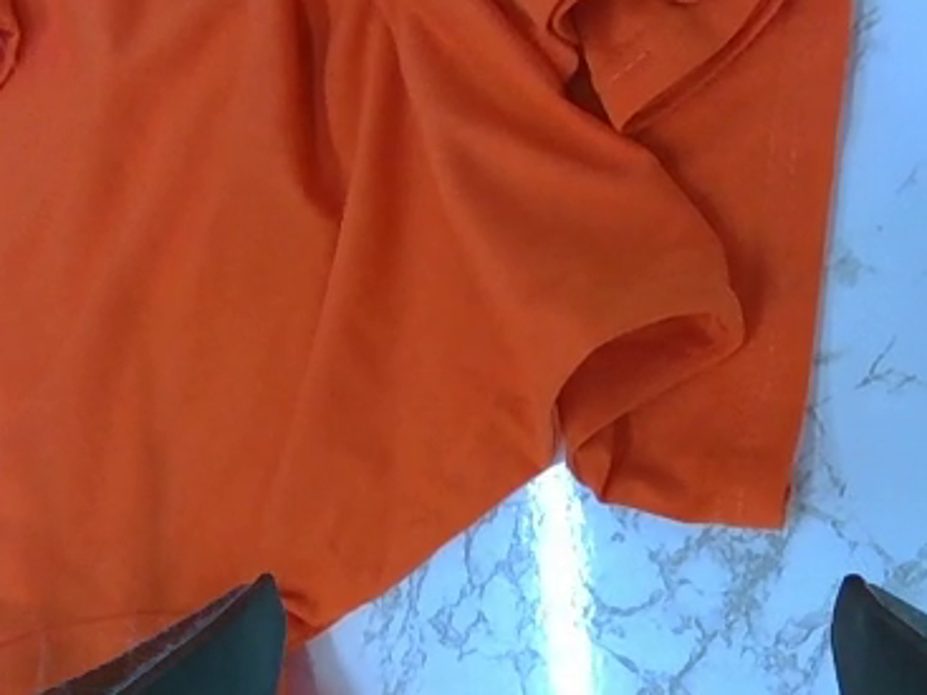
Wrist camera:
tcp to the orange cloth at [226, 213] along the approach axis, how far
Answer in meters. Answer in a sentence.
In the pointing direction, the distance still to close between the jaws and the orange cloth at [226, 213] is 0.199 meters.
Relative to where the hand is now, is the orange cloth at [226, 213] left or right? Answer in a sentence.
In the photo, the orange cloth at [226, 213] is found to the left of the gripper.
